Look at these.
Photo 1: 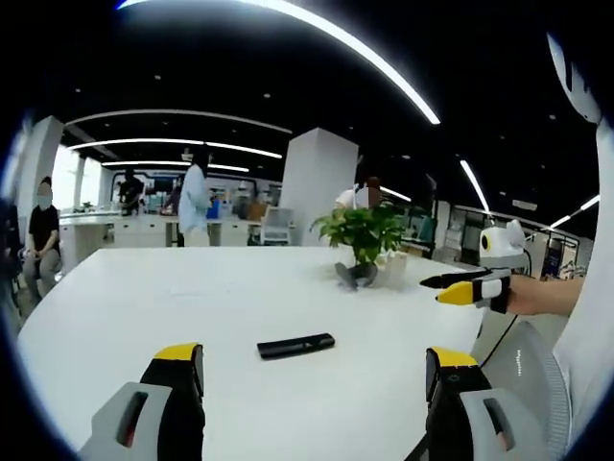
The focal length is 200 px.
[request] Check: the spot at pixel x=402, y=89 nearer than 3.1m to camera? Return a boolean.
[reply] True
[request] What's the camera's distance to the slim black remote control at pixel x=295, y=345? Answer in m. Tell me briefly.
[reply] I'd say 0.34m.
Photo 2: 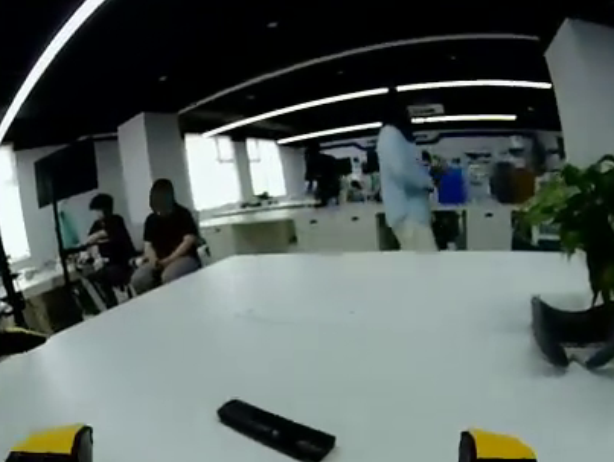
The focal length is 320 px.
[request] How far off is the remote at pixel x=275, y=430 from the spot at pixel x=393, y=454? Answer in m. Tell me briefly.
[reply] My estimate is 0.13m.
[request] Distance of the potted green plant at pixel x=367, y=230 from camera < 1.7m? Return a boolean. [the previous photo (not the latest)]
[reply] True
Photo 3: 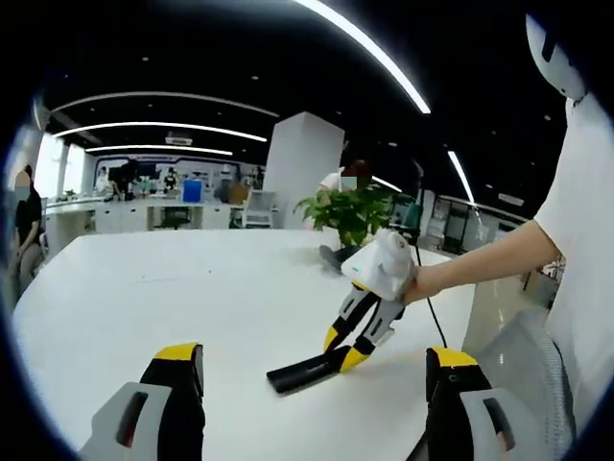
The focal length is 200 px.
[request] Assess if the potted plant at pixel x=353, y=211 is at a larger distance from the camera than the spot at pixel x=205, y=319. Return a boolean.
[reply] True
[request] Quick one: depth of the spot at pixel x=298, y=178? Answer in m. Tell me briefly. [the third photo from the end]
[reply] About 3.24m.
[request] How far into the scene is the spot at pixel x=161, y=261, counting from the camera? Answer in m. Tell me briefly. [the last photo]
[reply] Somewhere near 0.49m.
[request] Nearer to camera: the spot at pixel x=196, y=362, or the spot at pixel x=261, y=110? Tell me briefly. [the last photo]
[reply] The spot at pixel x=196, y=362 is in front.
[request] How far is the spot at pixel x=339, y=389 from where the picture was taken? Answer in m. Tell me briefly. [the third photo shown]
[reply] It's roughly 0.23m from the lens.
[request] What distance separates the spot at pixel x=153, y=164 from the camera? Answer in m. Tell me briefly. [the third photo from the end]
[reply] The camera is 3.43m from the spot at pixel x=153, y=164.
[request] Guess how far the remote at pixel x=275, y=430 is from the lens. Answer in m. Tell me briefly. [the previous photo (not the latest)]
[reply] 0.29m, roughly.
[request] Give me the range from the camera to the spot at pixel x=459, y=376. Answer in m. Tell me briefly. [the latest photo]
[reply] Looks like 0.06m.
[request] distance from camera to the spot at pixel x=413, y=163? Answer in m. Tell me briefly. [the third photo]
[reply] It's about 1.77m away.
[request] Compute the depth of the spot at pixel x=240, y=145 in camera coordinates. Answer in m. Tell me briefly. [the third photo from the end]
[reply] Approximately 4.00m.
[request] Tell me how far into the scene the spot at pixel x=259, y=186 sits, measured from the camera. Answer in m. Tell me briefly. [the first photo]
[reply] The spot at pixel x=259, y=186 sits about 4.91m away.
